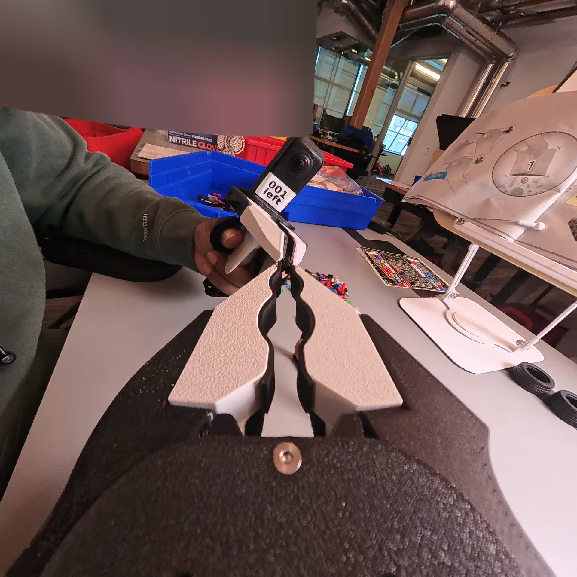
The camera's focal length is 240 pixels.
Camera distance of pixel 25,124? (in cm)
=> Roughly 24 cm from the viewpoint.
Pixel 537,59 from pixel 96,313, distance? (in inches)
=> Roughly 234 in in a straight line.
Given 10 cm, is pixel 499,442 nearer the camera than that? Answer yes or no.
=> No.
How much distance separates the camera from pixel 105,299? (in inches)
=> 12 in from the camera.
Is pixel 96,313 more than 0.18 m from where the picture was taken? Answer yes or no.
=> Yes.
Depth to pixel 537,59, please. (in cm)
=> Close to 347 cm.
